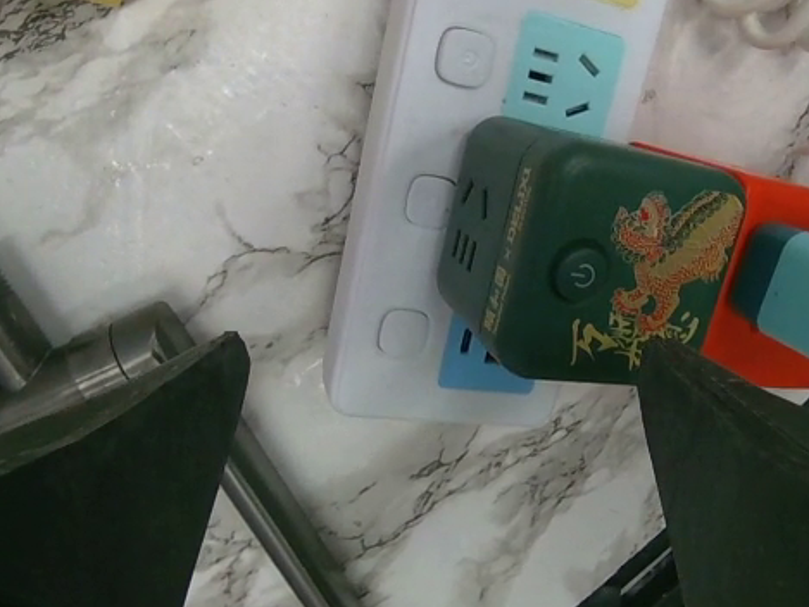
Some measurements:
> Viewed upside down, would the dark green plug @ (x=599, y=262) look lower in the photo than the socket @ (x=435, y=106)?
No
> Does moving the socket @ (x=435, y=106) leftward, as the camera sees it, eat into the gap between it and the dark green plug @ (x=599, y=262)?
No
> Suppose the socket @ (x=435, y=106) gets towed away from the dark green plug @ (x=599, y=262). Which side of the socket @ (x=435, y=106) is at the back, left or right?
Right
